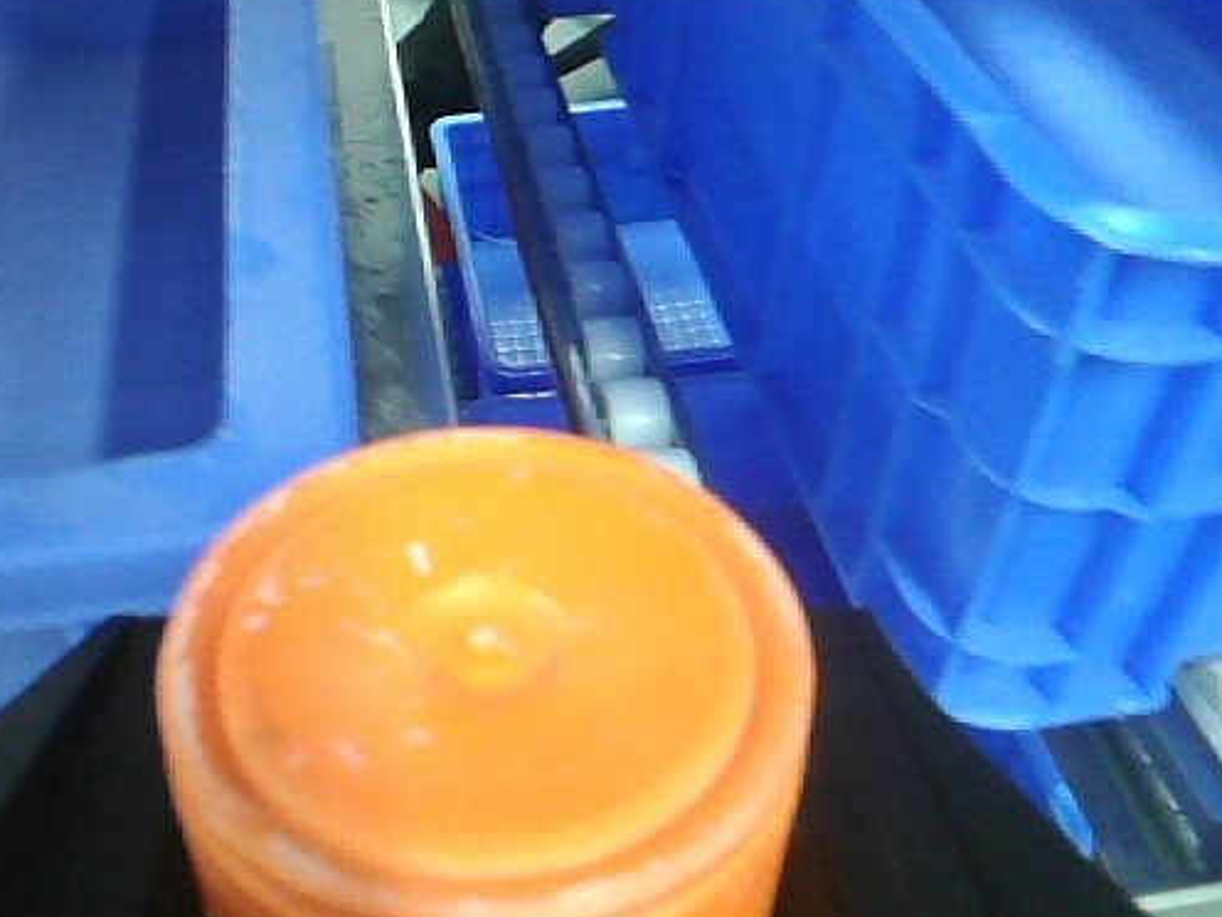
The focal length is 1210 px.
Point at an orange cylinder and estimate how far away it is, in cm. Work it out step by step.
Position in the image: (486, 659)
Edges: (158, 709), (814, 709)
Size in the image = 814 − 158 = 656 px
Physical size ≈ 4.5 cm
Depth = focal length × physical size / size in the image = 1210 × 4.5 / 656 = 8.3 cm
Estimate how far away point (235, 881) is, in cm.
7.6
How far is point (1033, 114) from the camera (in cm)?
57.1
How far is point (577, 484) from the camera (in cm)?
9.7
